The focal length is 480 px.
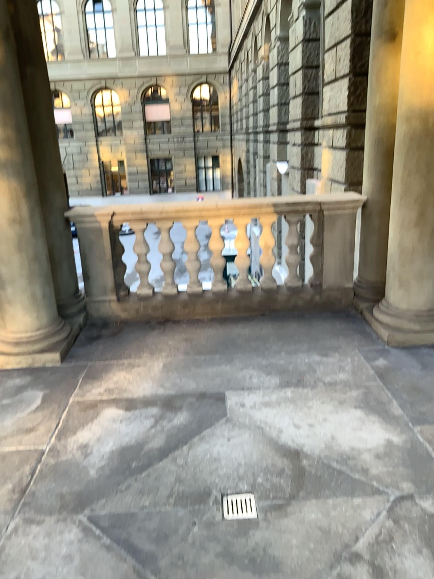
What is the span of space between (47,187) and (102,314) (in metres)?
1.17

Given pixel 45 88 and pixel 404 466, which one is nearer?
pixel 404 466

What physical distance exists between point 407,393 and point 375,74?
100.0 inches

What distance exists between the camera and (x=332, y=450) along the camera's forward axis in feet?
8.05

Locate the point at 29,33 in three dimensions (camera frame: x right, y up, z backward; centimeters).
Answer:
(-140, 187, -362)

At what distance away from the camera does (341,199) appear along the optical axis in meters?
4.05

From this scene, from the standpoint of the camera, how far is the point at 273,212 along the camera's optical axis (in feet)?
13.5

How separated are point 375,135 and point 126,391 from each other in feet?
9.37

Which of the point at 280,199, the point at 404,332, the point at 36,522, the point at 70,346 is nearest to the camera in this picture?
the point at 36,522

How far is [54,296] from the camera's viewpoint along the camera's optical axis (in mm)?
3732

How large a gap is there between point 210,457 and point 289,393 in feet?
2.47

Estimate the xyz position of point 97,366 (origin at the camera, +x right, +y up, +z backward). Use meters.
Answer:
(-0.86, -0.60, -3.48)

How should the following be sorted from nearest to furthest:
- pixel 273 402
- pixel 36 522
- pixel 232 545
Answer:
pixel 232 545 < pixel 36 522 < pixel 273 402

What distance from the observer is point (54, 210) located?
4004 millimetres

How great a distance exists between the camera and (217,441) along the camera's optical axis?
8.46 feet

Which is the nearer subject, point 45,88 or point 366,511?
point 366,511

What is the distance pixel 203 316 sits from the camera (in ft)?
14.1

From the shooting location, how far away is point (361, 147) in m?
4.09

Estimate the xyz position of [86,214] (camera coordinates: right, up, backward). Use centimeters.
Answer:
(-110, 58, -410)

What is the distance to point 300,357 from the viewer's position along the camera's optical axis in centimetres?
348

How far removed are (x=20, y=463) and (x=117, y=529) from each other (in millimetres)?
730

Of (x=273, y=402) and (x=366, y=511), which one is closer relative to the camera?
(x=366, y=511)

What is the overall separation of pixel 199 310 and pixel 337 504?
242cm
